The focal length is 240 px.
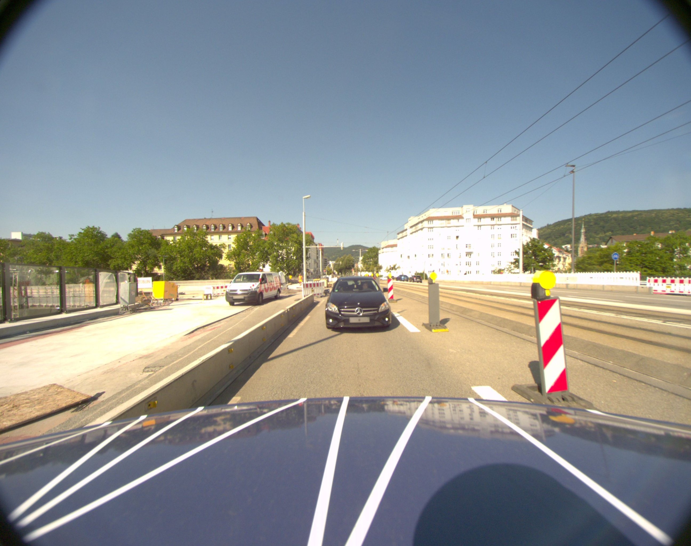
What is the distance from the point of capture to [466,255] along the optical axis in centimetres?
7817

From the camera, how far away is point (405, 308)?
11.0 metres

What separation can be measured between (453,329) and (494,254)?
8312cm

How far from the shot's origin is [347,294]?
834 centimetres

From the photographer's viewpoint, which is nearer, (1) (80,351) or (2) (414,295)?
(1) (80,351)

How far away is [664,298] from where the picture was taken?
13632 mm

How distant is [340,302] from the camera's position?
21.3ft

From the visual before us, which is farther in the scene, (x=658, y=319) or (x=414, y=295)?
(x=414, y=295)

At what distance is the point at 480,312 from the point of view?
8.35m

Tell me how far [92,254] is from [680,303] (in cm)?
10253

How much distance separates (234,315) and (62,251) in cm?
9603

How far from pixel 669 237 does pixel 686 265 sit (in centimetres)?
707

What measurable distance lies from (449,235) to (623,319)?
77.7m

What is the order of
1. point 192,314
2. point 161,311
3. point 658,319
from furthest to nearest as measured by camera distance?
point 161,311
point 192,314
point 658,319

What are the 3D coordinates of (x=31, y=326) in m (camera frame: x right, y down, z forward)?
(-9.85, 1.59, 7.58)

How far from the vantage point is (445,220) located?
259 feet

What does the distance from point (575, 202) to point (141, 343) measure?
3509 cm

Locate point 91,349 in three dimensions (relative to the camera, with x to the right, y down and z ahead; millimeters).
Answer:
(-6403, 1853, 6077)

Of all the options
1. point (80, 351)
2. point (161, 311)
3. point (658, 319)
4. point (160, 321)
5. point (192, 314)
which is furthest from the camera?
point (161, 311)

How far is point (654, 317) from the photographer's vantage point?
7347 mm

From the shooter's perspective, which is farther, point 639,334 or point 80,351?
point 80,351

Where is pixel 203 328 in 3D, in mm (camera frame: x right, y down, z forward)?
(-5006, 1846, 8454)

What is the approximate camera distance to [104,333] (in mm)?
7783
